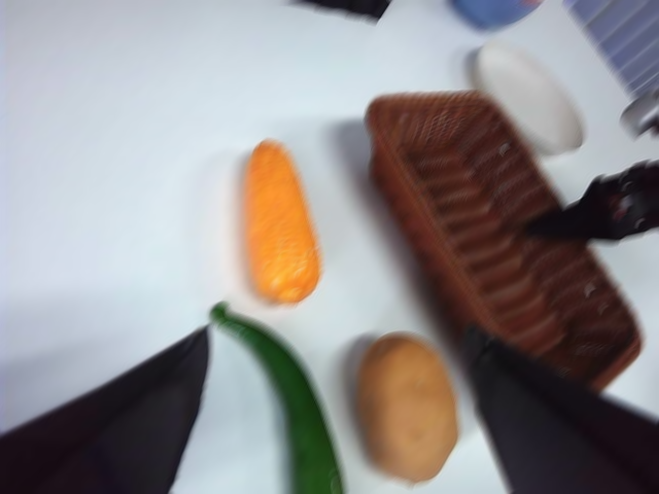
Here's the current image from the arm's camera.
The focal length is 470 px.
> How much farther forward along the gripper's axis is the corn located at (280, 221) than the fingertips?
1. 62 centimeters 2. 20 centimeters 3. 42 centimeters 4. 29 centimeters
2. 20 centimeters
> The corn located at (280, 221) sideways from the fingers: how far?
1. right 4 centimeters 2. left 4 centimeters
2. left 4 centimeters
